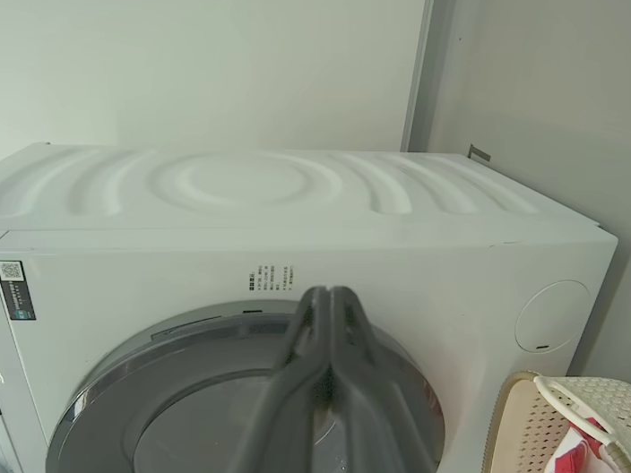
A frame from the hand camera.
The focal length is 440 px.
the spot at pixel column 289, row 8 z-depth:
874 mm
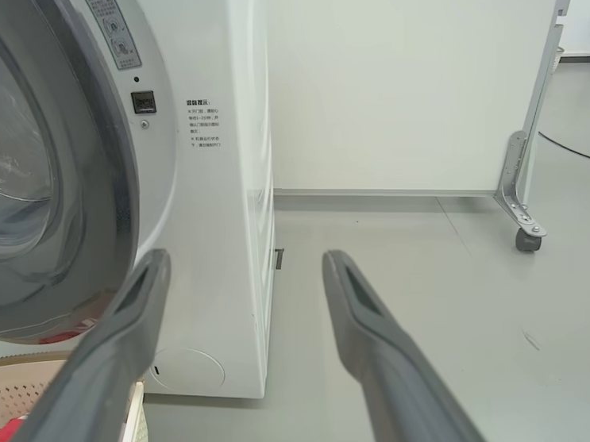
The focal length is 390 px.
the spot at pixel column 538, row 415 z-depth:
562 mm
